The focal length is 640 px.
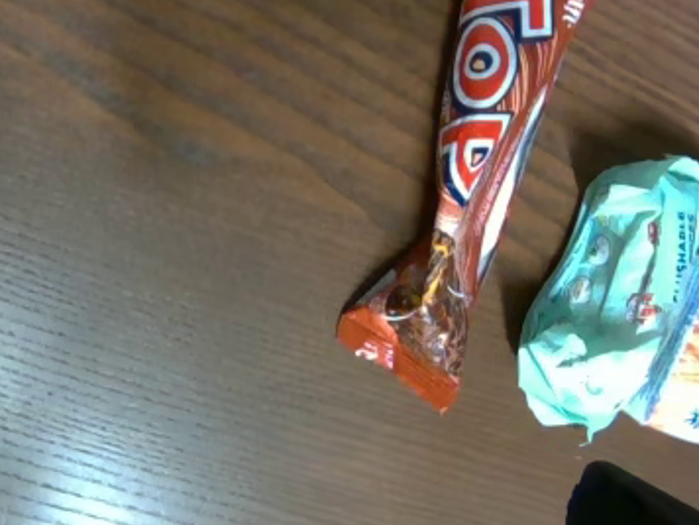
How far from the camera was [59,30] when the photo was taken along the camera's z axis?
0.208m

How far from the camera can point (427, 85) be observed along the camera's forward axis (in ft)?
0.829

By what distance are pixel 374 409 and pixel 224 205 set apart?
0.107 metres

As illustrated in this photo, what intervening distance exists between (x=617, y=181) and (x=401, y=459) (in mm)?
144

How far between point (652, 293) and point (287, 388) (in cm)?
14.5

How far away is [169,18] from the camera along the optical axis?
0.219 metres

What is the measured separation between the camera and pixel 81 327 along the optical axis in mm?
229

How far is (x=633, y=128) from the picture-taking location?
28.4 cm

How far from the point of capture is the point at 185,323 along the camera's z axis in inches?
9.48

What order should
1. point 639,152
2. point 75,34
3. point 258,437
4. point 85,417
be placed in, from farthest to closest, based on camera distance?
point 639,152 > point 258,437 > point 85,417 > point 75,34

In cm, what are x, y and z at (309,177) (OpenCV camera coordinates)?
(-1.6, -3.2, 24.5)

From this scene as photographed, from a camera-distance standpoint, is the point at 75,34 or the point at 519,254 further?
the point at 519,254

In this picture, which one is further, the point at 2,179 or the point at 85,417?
the point at 85,417

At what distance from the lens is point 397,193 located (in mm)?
257

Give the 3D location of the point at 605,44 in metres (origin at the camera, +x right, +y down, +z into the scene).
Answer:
(0.102, -0.088, 0.272)

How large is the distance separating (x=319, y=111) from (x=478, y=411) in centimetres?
14.7

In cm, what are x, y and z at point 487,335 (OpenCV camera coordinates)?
(5.8, 3.1, 28.2)

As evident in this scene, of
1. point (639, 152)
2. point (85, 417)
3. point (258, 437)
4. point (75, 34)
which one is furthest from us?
point (639, 152)

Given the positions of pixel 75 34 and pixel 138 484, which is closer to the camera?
pixel 75 34

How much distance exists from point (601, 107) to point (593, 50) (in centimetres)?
2.3

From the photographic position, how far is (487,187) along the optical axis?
0.778 feet

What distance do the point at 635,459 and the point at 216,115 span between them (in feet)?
0.824

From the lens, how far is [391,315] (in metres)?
0.243
